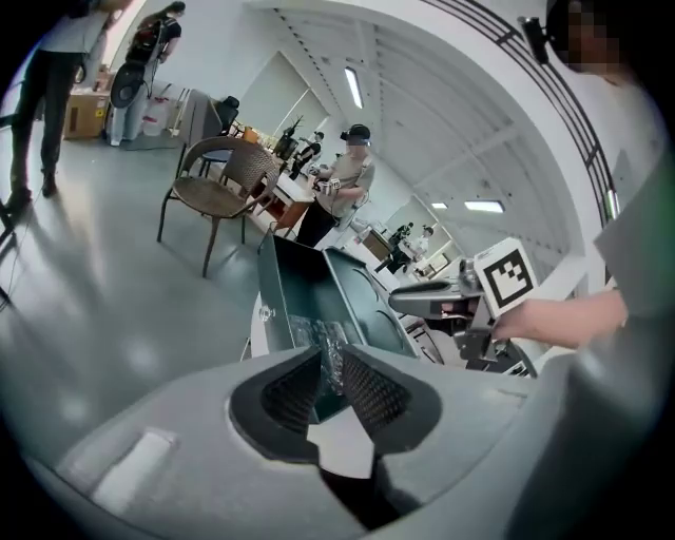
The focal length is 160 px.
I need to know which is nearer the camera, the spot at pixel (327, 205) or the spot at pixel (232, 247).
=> spot at pixel (232, 247)
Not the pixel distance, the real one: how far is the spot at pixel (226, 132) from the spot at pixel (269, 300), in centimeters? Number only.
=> 427
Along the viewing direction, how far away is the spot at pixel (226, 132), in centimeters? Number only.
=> 241
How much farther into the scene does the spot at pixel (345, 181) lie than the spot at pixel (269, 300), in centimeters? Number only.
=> 123
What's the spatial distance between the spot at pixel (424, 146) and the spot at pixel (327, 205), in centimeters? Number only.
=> 322
